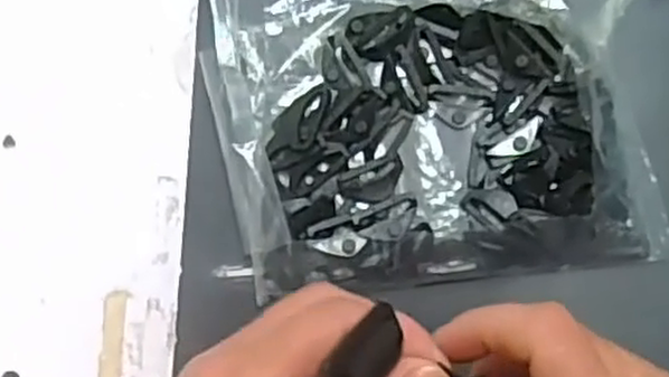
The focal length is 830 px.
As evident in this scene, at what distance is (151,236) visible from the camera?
376 millimetres

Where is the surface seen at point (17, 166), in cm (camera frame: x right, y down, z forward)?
(-14.0, -1.0, 38.2)

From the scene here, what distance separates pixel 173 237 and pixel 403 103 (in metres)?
0.118

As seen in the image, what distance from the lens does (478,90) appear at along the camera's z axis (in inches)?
14.37

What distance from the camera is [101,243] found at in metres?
0.377

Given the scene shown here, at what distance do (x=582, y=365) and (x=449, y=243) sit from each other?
134mm

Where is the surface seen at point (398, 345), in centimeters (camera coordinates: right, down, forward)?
(1.9, 4.6, 24.3)

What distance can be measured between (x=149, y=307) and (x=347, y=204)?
99 millimetres

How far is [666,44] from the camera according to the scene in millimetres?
368

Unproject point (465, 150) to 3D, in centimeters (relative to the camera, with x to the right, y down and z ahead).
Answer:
(5.9, -1.7, 36.7)

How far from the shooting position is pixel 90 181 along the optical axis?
1.247 feet

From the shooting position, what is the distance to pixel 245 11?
0.353 meters

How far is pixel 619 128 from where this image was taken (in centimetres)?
35.9

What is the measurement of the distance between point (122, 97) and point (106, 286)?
8.5cm

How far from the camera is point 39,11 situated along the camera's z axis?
1.263 feet

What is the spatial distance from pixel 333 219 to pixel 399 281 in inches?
1.56

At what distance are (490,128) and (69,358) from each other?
8.34 inches

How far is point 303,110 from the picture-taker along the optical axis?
36.7 cm
